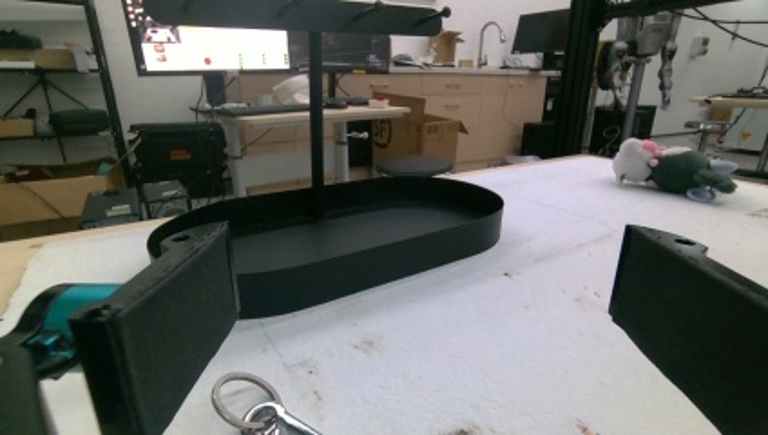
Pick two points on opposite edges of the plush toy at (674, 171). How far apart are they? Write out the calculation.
Real size: about 5.3 cm
Endpoints: (670, 190), (680, 148)
Size in the image = sqrt((680 - 670)^2 + (190 - 148)^2) = 43 px
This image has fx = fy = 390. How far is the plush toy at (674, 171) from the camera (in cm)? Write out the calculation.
Distance = focal length * real size / size in the image = 390 * 5.3 / 43 = 48.1 cm
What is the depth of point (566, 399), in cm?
17.6
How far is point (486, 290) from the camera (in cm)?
26.6
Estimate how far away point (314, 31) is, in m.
0.318
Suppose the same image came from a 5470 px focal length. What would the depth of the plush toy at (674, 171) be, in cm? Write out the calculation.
Distance = focal length * real size / size in the image = 5470 * 5.3 / 43 = 674.2 cm
